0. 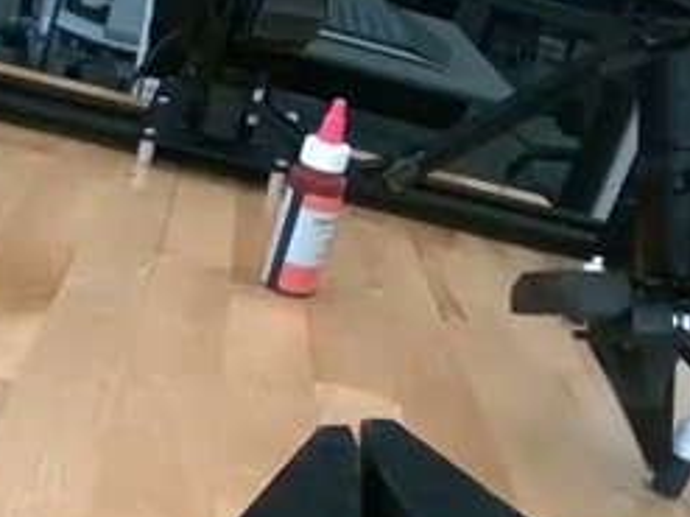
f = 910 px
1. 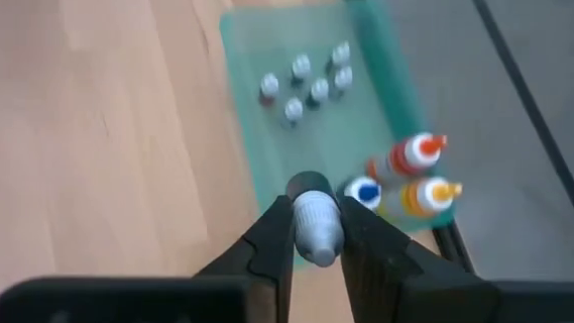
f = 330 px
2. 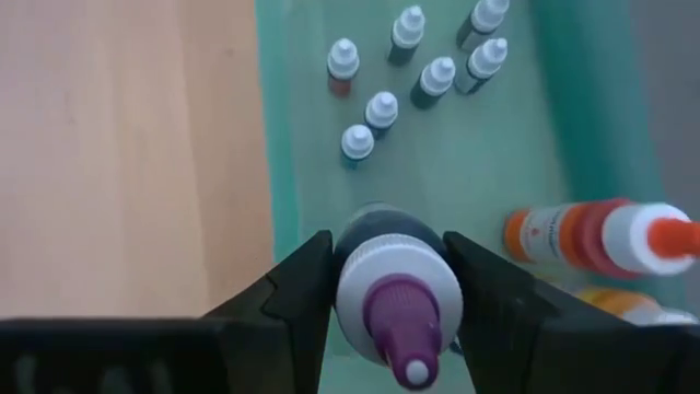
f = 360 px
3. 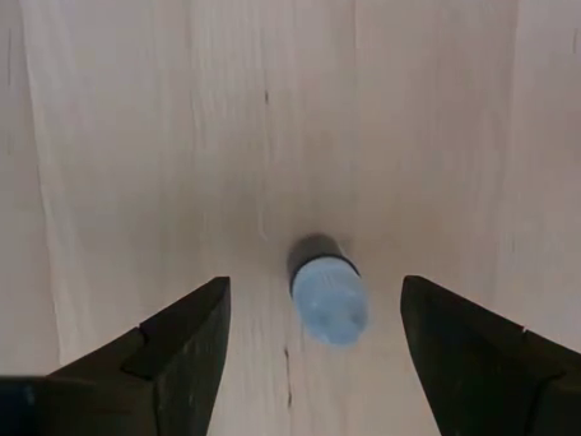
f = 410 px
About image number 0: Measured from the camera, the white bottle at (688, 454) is 462 mm away.
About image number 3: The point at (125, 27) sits 121 mm from the camera.
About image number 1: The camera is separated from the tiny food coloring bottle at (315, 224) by 91 mm.
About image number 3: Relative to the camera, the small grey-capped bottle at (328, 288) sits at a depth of 96 mm.
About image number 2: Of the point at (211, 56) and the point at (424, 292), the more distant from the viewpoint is the point at (211, 56).
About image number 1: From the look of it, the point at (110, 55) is 358 mm from the camera.
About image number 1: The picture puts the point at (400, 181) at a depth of 322 mm.
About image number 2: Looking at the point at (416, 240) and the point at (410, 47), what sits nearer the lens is the point at (416, 240).
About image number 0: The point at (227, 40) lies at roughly 698 mm from the camera.
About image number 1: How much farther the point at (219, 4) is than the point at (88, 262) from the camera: 96 mm.
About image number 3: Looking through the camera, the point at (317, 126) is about 127 mm away.
